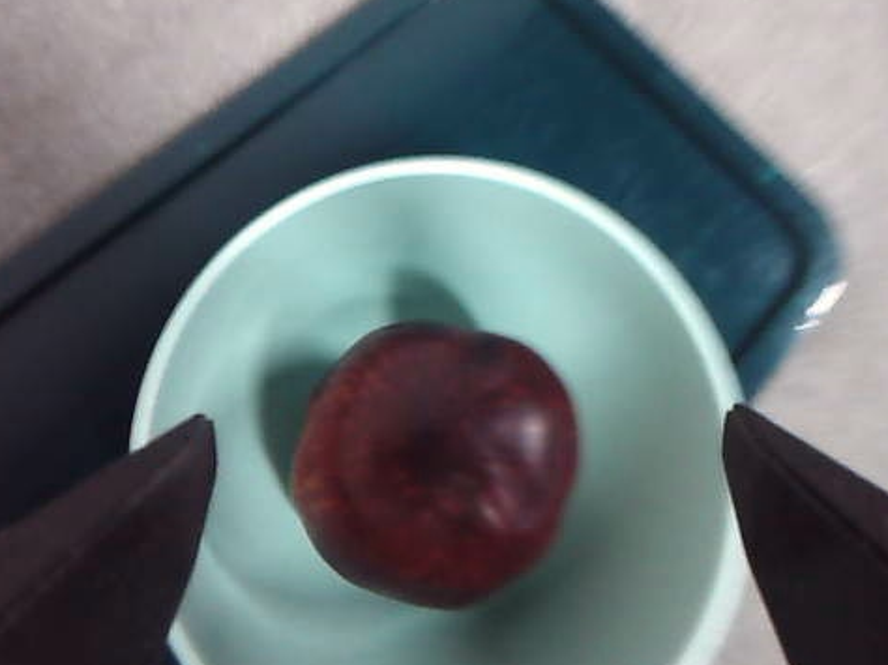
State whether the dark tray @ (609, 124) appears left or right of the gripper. Right.
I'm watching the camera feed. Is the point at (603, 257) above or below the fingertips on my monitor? Above.
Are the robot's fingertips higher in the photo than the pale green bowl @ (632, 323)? No.
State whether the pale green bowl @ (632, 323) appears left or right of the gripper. Right.
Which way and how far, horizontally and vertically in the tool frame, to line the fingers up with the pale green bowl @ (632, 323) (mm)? 38 millimeters right; 23 millimeters down.
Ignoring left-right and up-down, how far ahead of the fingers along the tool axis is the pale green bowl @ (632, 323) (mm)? 82 millimeters.
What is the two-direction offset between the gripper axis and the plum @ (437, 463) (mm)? 8 millimeters left; 35 millimeters down.
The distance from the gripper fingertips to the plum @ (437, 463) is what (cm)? 5.5 centimeters.
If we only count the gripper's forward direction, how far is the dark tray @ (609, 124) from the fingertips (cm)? 16.3 centimeters.
